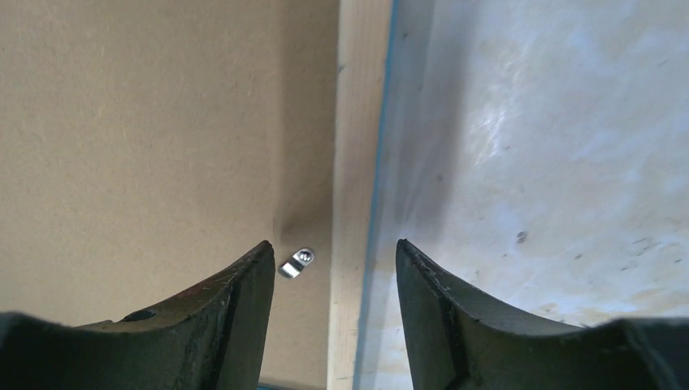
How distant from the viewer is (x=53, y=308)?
218 mm

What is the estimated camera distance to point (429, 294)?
0.302ft

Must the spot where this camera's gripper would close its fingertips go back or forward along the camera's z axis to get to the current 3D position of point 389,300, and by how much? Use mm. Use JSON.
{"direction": "forward", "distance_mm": 29}

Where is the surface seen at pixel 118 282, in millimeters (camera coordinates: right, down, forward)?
(-128, 48, 197)

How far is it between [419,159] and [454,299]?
0.214 feet

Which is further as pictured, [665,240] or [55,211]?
[55,211]

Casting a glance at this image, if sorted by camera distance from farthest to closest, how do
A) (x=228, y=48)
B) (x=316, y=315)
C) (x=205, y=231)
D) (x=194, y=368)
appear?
(x=316, y=315), (x=205, y=231), (x=228, y=48), (x=194, y=368)

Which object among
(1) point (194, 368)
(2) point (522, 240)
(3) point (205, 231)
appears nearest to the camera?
(1) point (194, 368)

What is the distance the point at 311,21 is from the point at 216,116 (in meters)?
0.053

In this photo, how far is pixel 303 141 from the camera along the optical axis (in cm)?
13.9

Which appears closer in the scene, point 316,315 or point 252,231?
point 252,231

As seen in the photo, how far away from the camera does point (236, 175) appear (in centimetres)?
15.1

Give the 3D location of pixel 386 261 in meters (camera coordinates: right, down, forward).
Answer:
(0.020, 0.030, 0.166)

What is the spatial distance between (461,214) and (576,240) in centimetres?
4.8

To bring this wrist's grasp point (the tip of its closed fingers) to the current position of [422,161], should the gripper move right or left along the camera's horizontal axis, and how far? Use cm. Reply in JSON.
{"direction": "right", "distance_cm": 3.4}

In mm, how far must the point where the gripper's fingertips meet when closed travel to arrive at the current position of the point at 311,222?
17

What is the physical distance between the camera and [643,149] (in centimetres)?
12.0

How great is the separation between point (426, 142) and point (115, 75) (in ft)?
0.404

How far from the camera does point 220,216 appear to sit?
16.4cm

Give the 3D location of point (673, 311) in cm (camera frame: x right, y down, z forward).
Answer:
(14.4, 5.0, 15.2)

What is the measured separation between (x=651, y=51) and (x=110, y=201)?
221 millimetres

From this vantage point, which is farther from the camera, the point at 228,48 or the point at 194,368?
the point at 228,48

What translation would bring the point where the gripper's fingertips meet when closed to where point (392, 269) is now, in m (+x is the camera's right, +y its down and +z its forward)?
(0.027, 0.014, 0.018)

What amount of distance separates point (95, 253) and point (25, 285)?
66 mm

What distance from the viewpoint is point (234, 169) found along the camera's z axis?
0.492 ft

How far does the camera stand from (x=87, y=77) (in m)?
0.138

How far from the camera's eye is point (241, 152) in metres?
0.145
